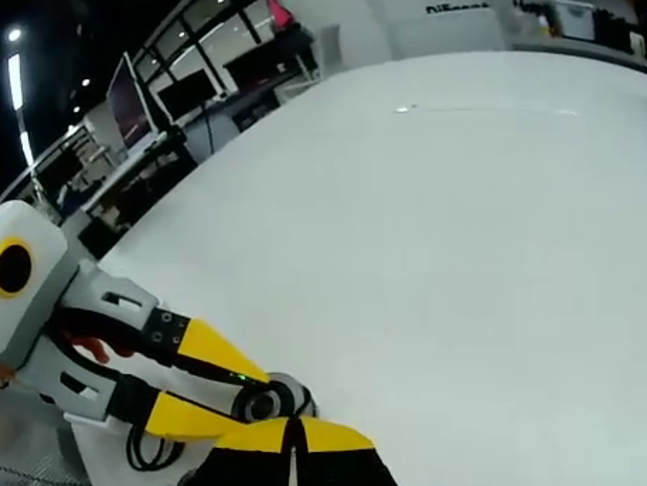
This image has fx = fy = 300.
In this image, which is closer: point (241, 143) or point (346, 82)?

point (241, 143)

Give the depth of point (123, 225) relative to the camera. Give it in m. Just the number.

3.277

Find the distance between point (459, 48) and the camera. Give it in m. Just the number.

0.859

